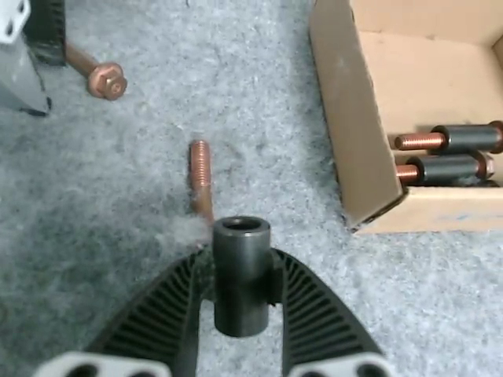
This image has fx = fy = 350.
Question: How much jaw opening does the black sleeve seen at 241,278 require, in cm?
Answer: About 1.8 cm.

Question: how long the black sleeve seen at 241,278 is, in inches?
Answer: I make the black sleeve seen at 241,278 about 1.6 in.

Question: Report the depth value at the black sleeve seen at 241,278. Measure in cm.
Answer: Roughly 11.4 cm from the viewpoint.

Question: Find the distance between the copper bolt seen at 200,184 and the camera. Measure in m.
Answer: Approximately 0.169 m.

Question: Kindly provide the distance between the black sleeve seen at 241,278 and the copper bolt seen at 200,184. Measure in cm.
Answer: About 6.7 cm, straight-line.

